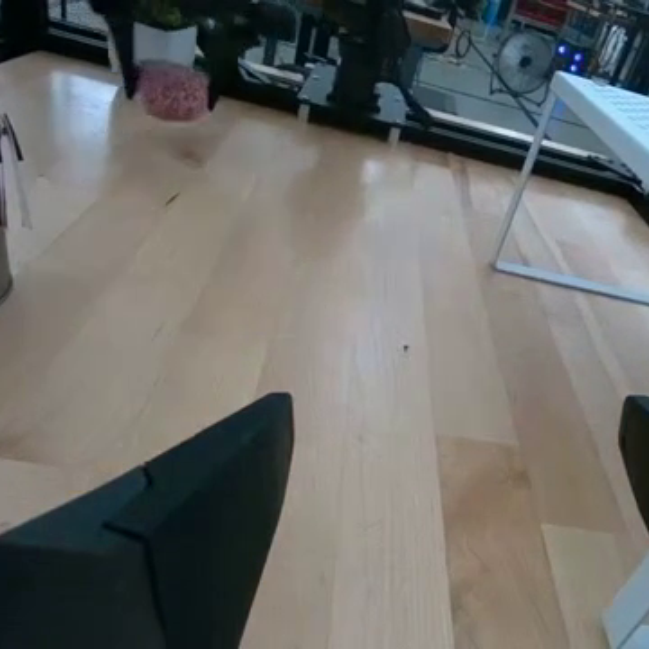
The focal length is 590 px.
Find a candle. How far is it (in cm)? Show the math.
Pixel: (172, 89)
Endpoints: (171, 119), (176, 63)
Size in pixels = √((176 − 171)² + (119 − 63)²) = 56 px
True size ≈ 4.6 cm
Distance from the camera = focal length × true size / size in pixels = 590 × 4.6 / 56 = 48.5 cm
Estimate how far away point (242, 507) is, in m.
0.081
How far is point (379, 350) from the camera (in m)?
0.344
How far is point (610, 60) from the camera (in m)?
4.767
